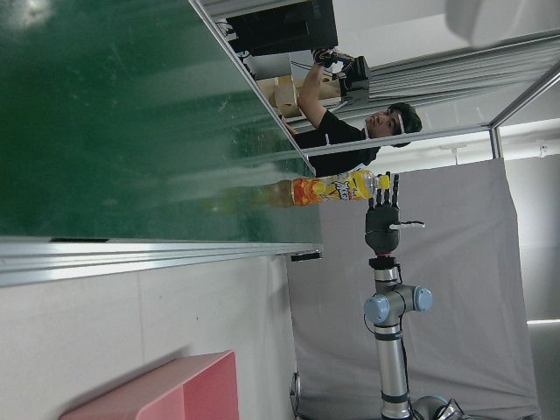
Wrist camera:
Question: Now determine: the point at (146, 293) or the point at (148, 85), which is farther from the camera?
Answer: The more distant is the point at (146, 293).

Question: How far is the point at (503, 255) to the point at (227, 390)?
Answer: 131.3 centimetres

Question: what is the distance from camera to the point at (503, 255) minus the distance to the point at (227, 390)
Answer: 87.8 centimetres farther.

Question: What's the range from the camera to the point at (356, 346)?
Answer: Approximately 166.6 centimetres.

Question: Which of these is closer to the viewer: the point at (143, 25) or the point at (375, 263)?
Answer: It's the point at (143, 25).

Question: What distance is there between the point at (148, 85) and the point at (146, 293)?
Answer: Looks like 43.6 centimetres.

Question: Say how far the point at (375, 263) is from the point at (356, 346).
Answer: Straight line: 52.2 centimetres.

